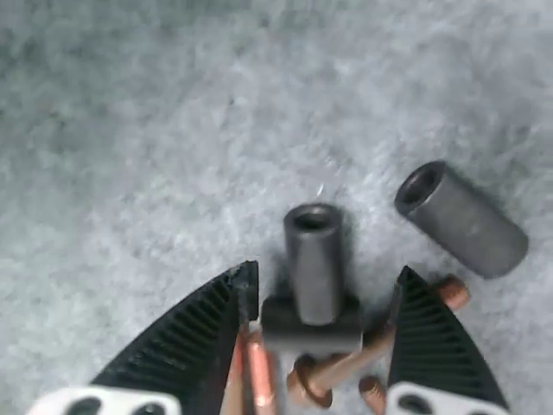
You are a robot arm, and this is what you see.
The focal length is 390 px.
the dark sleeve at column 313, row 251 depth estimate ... 11.4 centimeters
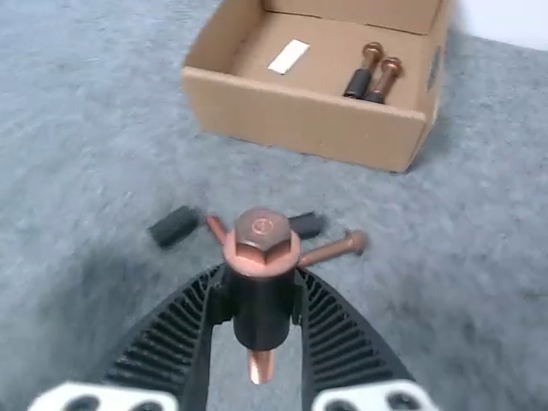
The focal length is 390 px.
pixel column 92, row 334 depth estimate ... 26.5 centimeters
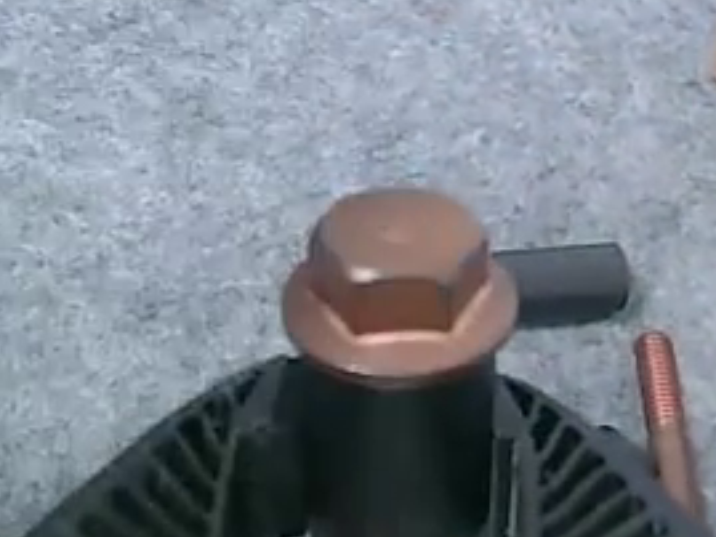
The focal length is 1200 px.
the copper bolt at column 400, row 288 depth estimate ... 11.2 centimeters
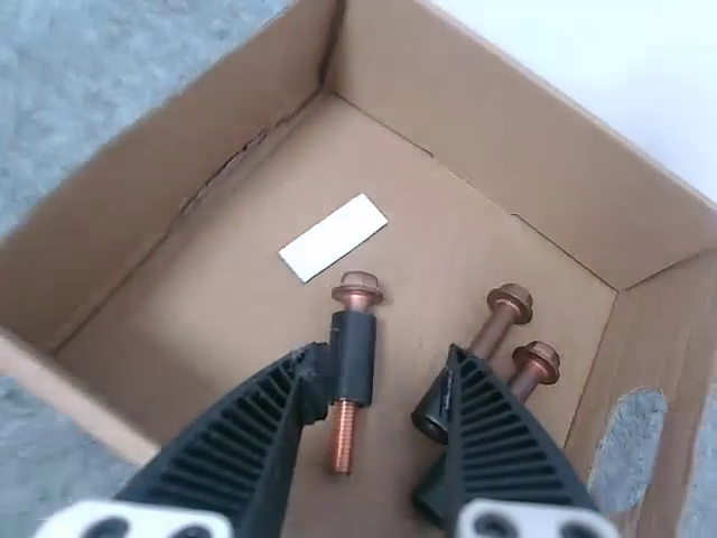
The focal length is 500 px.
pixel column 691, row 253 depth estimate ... 21.5 centimeters
